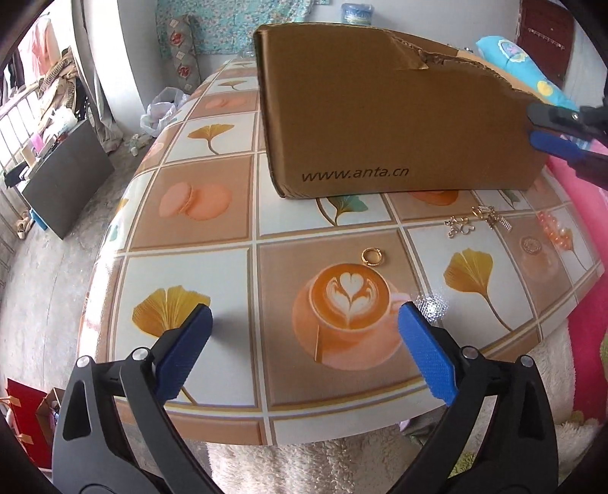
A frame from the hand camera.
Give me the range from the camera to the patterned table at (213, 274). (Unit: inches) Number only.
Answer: 5.0
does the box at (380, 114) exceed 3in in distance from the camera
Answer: Yes.
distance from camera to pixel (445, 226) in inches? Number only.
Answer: 5.9
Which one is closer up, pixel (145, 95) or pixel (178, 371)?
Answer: pixel (178, 371)
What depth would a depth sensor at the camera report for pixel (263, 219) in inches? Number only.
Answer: 6.0
